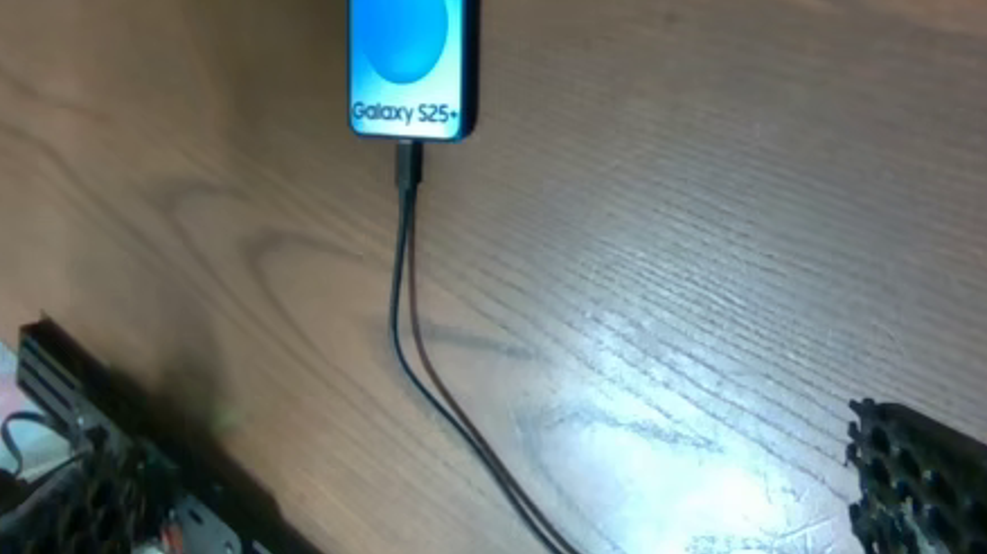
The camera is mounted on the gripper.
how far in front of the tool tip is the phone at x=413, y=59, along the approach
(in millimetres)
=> About 286 mm.
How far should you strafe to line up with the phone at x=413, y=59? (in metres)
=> Left 0.027 m.
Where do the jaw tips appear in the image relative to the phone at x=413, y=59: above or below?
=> Below.
